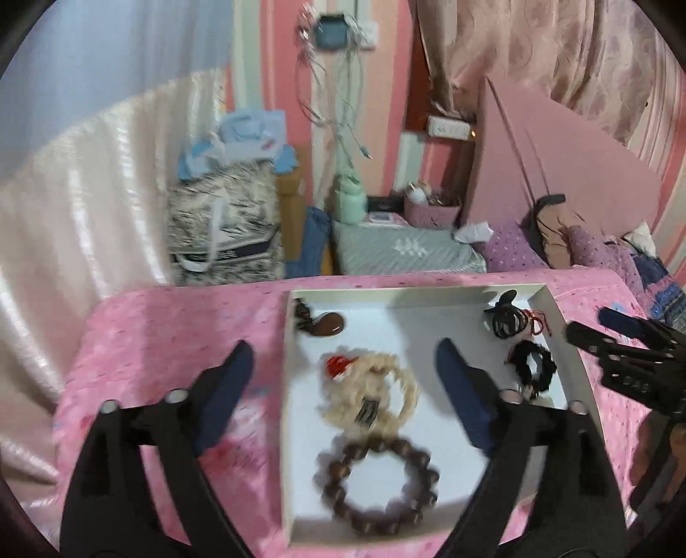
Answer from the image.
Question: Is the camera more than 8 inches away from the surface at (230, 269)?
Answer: yes

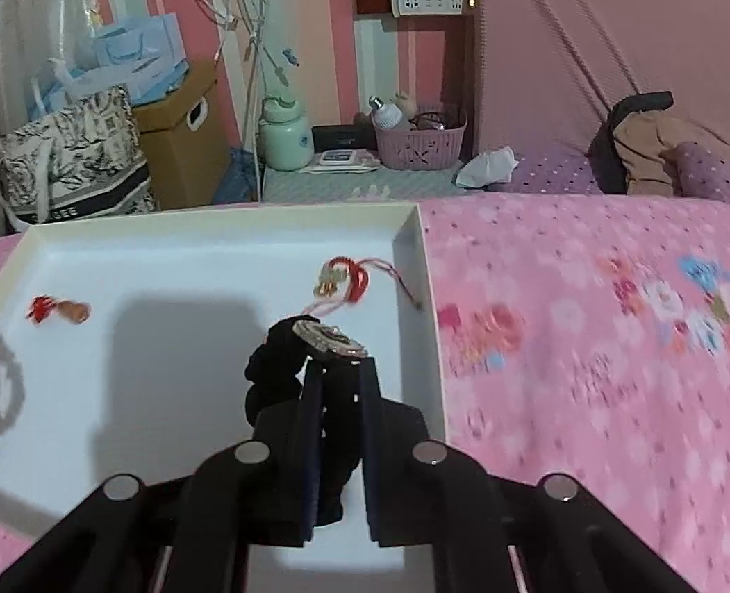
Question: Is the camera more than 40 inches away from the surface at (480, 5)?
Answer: no

